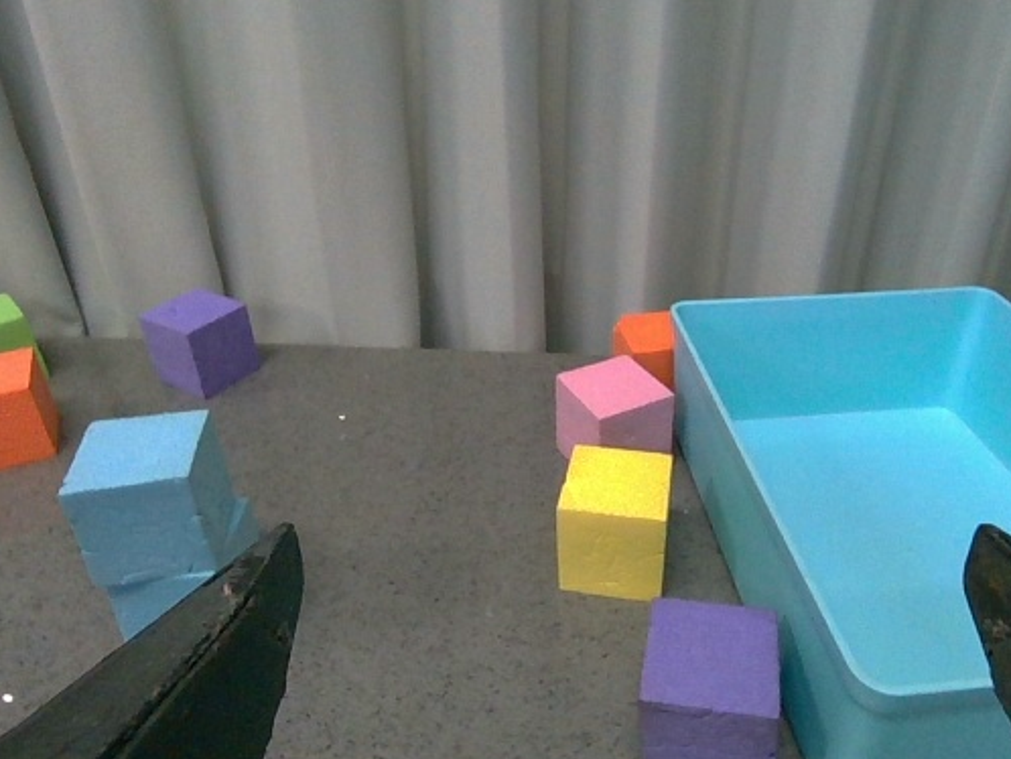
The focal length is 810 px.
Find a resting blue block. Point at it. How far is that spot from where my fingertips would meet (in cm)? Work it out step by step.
Where the fingertips would meet: at (614, 546), depth ≈ 10.0 cm
Resting blue block: at (147, 498), depth ≈ 37.0 cm
Ahead = object depth − fingertip depth = 37.0 − 10.0 = 27.0 cm
Right of the fingertips ≈ -19.4 cm
Down from the fingertips ≈ 3.9 cm
Total distance = √(ahead² + right² + down²) = √(27.0² + (-19.4)² + 3.9²) = 33.5 cm
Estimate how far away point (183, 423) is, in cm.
40.2
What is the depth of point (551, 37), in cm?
61.1
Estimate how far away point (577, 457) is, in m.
0.460
